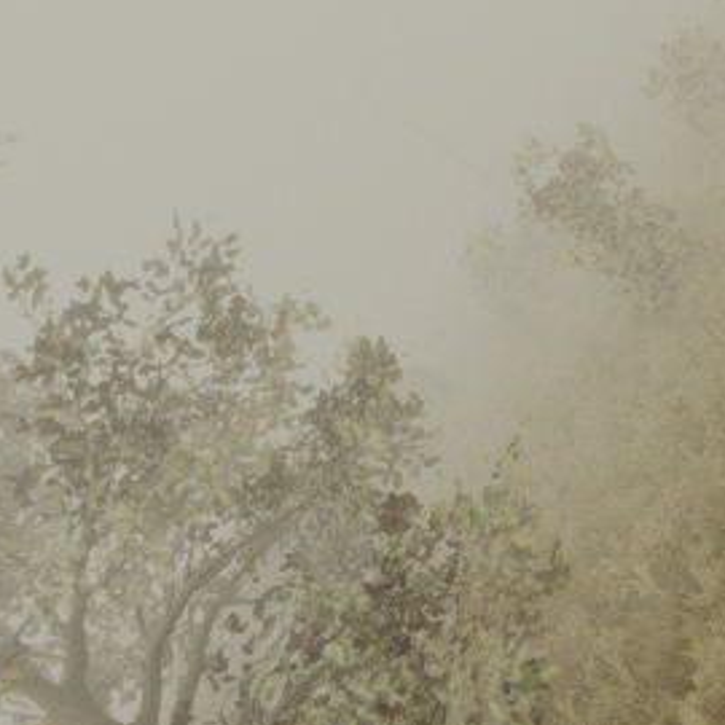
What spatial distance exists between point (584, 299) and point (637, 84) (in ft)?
74.4

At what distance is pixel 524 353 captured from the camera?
19.1 meters

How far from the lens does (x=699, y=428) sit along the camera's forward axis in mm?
8962

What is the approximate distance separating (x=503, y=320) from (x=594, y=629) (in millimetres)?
16103

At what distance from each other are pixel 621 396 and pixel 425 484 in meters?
10.6

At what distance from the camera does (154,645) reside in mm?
8992

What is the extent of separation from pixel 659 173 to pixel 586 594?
12004mm

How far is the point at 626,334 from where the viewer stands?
13.4 m

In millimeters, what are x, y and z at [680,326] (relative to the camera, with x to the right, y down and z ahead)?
(4200, -468, 10723)

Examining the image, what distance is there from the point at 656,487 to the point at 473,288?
15439 millimetres

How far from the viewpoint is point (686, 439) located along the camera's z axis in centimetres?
887

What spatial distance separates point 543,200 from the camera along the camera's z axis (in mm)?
11547

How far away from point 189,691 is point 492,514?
396 centimetres

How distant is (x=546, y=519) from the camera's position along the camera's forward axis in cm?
1114

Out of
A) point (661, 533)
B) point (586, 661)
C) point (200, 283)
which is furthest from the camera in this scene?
point (200, 283)

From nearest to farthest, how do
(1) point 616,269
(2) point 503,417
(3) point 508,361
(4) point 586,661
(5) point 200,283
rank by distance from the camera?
(4) point 586,661 < (5) point 200,283 < (1) point 616,269 < (2) point 503,417 < (3) point 508,361

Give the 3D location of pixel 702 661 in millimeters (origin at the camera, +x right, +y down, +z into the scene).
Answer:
(2391, 2063, 5928)

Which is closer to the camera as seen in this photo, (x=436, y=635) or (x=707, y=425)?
(x=436, y=635)

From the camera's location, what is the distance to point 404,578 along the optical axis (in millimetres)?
7144

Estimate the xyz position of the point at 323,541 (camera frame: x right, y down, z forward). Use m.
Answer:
(-0.36, 2.25, 11.93)
